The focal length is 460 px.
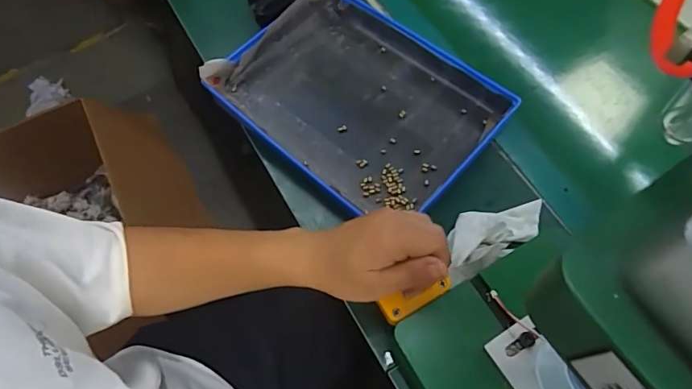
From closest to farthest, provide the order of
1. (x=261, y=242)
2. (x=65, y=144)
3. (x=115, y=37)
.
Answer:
(x=261, y=242)
(x=65, y=144)
(x=115, y=37)

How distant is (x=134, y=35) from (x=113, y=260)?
1560mm

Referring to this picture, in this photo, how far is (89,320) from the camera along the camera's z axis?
1.300 feet

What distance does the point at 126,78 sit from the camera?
1684 millimetres

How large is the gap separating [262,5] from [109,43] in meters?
1.377

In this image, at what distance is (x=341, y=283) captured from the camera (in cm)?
36.7

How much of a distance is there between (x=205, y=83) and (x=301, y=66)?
5.13 inches

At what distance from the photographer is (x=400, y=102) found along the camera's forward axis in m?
0.579

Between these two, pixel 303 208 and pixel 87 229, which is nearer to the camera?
pixel 87 229

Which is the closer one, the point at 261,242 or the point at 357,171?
the point at 261,242

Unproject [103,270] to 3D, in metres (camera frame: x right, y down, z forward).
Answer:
(-0.210, 0.065, 0.399)

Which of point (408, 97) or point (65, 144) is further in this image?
point (65, 144)

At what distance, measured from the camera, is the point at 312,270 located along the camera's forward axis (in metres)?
0.378

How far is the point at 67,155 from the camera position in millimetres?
1127

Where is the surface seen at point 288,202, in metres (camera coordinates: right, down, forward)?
(-0.066, 0.009, 0.535)

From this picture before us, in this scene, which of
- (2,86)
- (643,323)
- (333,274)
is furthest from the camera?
(2,86)

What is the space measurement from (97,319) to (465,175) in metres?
0.407

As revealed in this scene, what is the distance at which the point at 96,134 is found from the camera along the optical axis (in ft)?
3.639

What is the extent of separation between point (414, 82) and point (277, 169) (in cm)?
21.1

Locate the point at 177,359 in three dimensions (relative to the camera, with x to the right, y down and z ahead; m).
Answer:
(-0.199, 0.195, 0.549)

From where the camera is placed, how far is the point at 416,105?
0.578 metres

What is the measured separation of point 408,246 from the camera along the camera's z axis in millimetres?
349

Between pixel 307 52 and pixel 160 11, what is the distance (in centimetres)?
113.9
